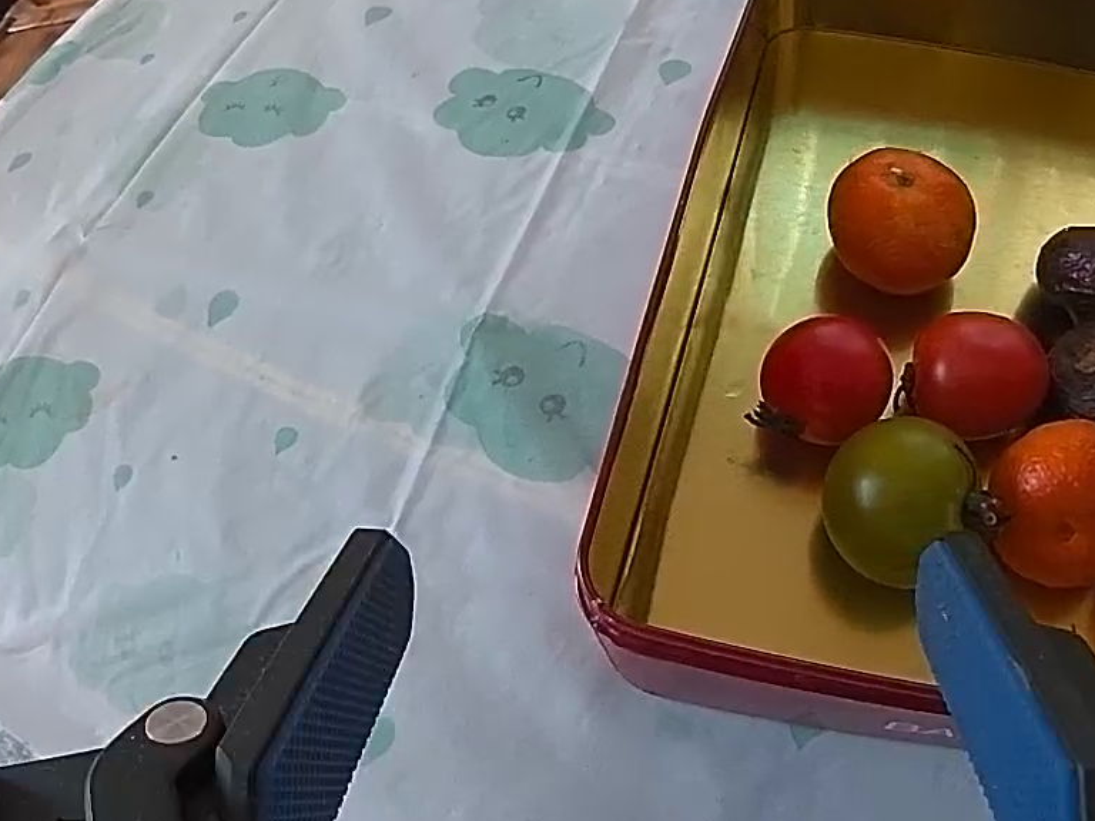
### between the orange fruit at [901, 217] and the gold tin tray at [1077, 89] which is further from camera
Probably the gold tin tray.

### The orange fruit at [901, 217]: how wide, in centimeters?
That'd be about 4.0 cm.

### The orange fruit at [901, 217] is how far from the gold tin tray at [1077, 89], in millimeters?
Close to 126 mm.

